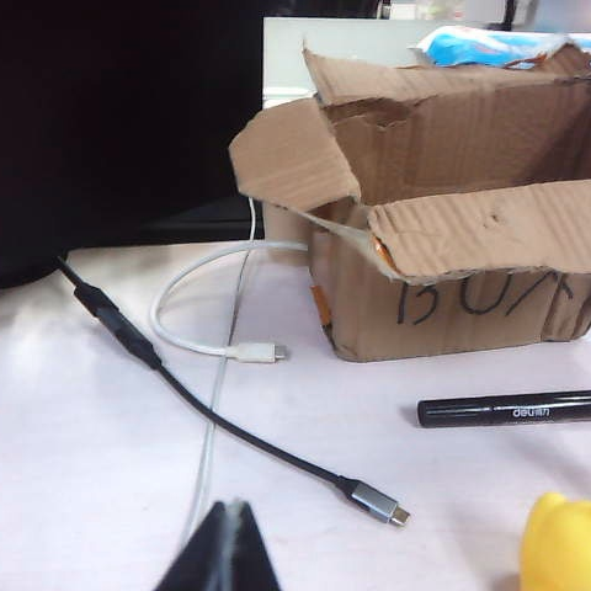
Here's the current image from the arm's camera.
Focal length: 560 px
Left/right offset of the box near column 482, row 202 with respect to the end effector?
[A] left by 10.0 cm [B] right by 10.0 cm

B

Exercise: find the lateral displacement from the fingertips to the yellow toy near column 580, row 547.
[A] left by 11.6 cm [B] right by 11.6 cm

B

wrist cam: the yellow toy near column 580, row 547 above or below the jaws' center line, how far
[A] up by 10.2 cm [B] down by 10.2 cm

B

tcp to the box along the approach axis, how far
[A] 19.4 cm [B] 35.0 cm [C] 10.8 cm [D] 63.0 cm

A

